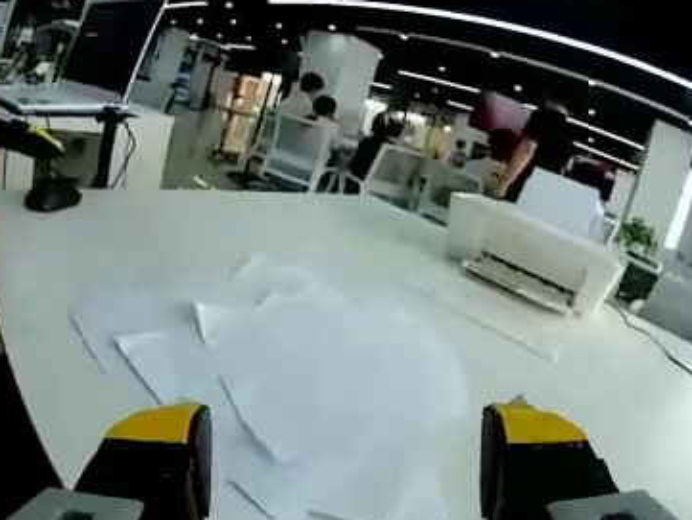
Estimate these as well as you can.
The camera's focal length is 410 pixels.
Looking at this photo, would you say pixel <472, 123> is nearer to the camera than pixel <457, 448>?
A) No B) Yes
A

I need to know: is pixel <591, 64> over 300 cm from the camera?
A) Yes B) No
A

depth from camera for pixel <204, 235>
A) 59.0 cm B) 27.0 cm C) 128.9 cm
A

